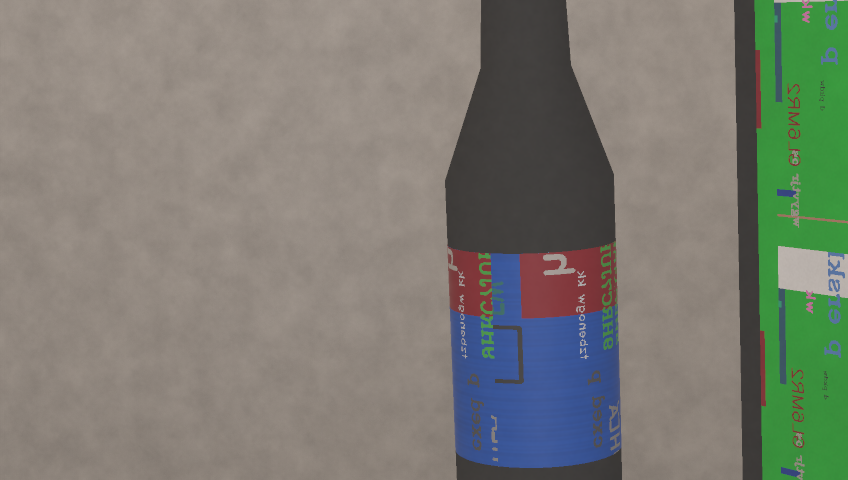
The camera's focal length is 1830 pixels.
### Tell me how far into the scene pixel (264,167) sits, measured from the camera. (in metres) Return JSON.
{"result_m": 2.98}

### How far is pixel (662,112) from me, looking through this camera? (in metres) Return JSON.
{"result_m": 2.85}

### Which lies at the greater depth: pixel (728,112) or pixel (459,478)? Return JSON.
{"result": "pixel (728,112)"}

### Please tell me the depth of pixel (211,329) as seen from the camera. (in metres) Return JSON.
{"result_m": 3.04}

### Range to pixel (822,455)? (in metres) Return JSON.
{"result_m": 0.54}

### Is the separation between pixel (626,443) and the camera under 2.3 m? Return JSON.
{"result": false}

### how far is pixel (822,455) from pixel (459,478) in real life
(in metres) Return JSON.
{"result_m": 0.16}

